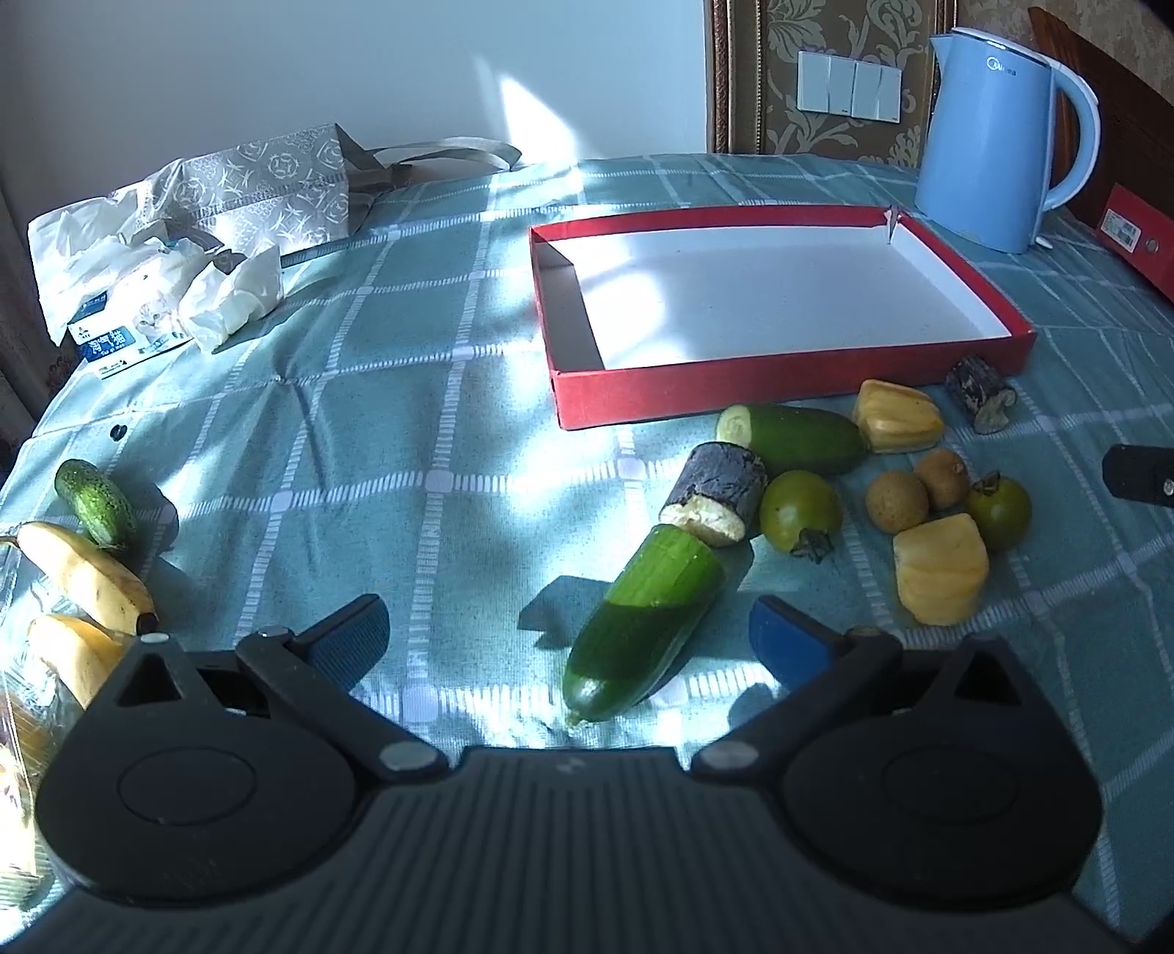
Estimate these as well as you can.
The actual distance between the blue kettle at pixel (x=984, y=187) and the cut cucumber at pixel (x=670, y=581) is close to 540 millimetres.
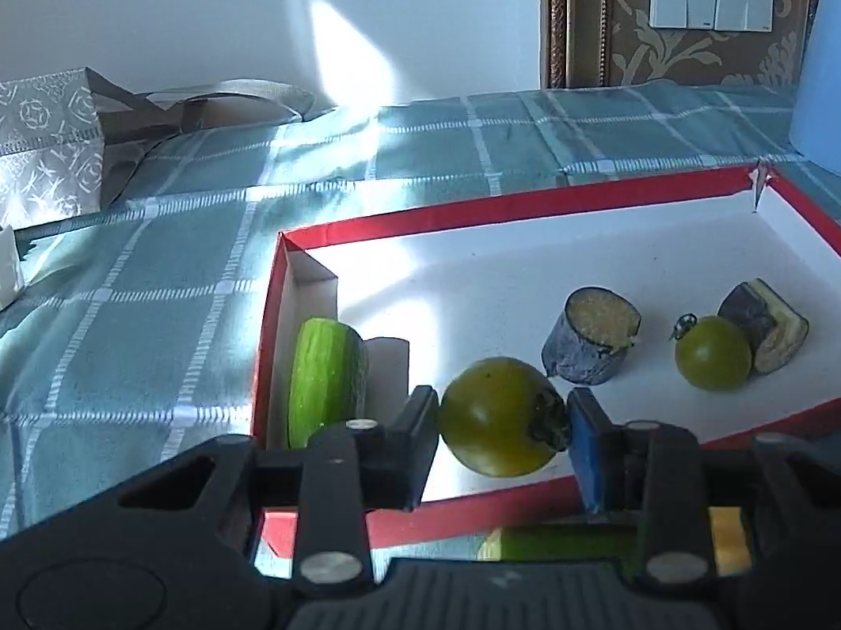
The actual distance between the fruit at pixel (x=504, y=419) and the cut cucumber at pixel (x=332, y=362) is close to 120 millimetres.
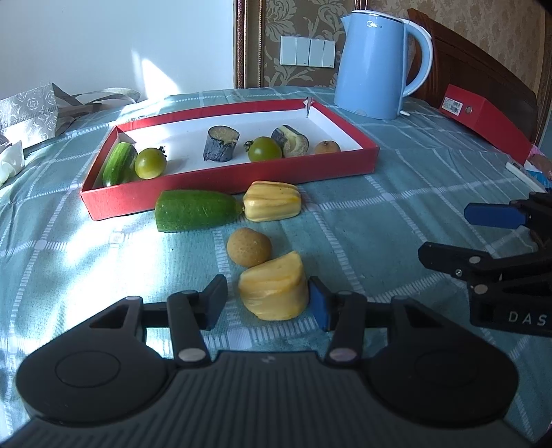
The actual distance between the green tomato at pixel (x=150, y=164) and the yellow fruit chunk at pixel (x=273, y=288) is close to 185 millimetres.
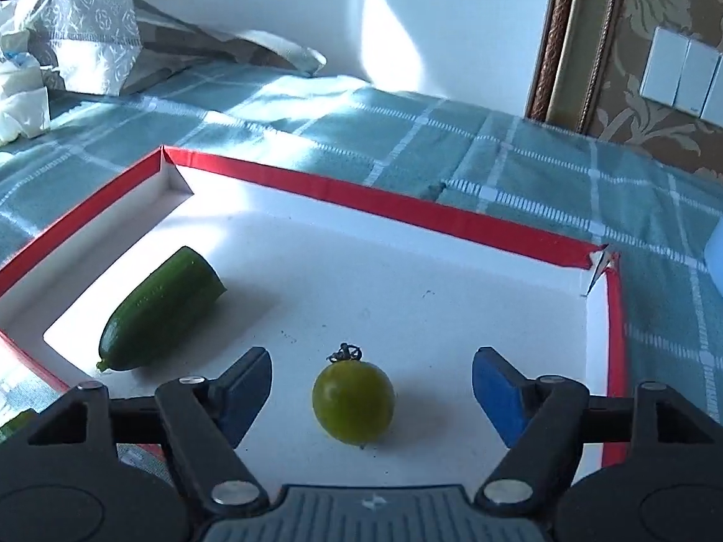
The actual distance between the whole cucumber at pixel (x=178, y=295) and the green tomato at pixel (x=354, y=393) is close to 99 millimetres.
